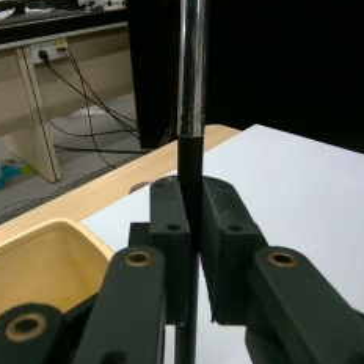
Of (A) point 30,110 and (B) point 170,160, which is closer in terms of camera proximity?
(B) point 170,160

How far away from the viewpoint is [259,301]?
2.89 inches

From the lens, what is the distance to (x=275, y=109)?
3.785 feet

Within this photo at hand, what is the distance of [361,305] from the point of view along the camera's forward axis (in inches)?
11.44

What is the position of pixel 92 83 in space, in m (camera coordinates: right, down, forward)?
(-0.439, -0.476, 1.632)

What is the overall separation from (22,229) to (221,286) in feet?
1.313

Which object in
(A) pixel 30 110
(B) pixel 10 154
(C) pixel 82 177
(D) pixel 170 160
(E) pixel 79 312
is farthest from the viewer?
(B) pixel 10 154

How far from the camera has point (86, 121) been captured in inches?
86.58

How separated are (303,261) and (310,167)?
0.434m

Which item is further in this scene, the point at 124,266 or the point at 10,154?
the point at 10,154

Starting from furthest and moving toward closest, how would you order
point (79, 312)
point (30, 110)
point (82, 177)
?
point (82, 177) → point (30, 110) → point (79, 312)

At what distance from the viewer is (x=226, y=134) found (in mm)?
616

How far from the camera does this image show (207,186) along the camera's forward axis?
0.102 m

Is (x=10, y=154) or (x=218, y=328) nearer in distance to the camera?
(x=218, y=328)

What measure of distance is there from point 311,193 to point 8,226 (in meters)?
0.383

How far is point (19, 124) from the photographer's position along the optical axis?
4.852ft

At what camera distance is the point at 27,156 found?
5.865 ft

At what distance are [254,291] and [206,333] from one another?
0.220m

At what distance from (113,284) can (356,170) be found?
1.561ft

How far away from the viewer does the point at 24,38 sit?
0.930 metres

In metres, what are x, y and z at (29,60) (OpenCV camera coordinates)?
(-0.634, -0.504, 1.372)

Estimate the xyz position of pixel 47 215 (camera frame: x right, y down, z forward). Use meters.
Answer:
(-0.178, 0.045, 0.441)
